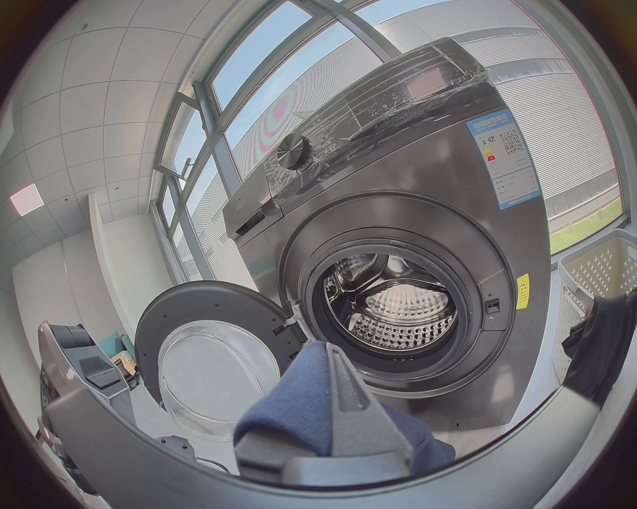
**Question:** Which is closest to the camera between point 345,148 and point 365,355?
**Answer:** Point 345,148

**Question:** How far apart, point to point, are point 345,148 and point 285,295 in cm?
**Answer:** 33.6 centimetres

**Question:** Report the depth value at point 455,370. Report lengths in cm.
**Answer:** 23.3 centimetres

